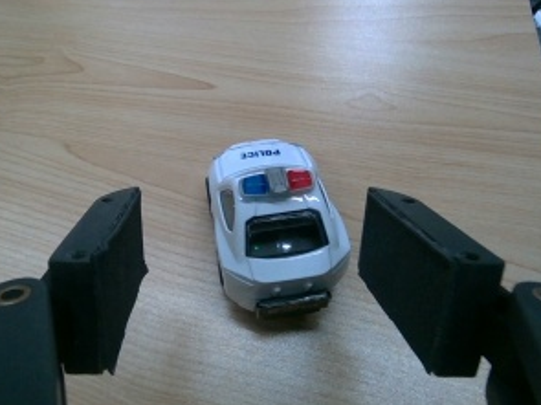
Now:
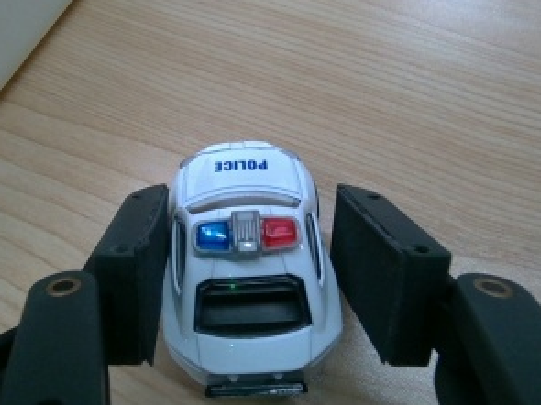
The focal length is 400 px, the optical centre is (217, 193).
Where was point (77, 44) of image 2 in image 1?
out of view
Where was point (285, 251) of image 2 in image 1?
moved
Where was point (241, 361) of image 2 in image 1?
moved
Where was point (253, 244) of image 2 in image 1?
moved
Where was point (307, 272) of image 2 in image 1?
moved
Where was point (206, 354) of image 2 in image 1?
moved
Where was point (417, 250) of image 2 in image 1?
on the gripper
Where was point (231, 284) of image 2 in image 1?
moved
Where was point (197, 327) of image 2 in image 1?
moved
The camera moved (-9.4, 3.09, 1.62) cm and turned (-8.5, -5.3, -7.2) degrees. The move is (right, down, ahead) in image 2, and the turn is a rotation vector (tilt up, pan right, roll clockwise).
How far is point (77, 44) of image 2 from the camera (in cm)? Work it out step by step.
Same point in image 1: out of view, so can't triangulate
Depth: about 16.1 cm
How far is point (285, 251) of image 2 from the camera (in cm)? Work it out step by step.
Same point in image 1: it moved, so can't triangulate
Depth: about 7.5 cm
